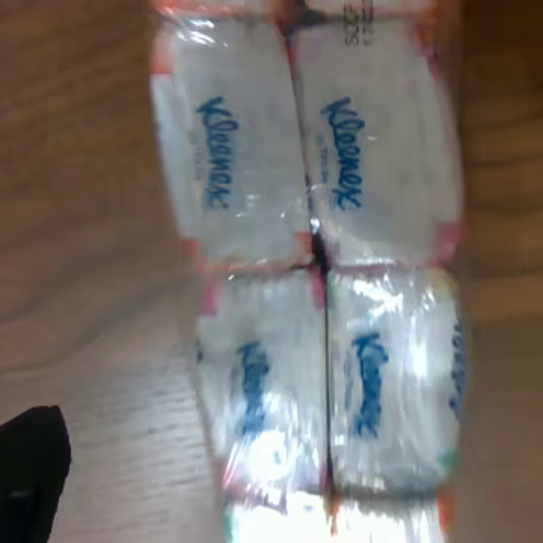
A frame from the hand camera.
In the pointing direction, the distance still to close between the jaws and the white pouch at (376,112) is 3 cm.
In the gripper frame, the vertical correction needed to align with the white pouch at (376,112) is 6 cm up.
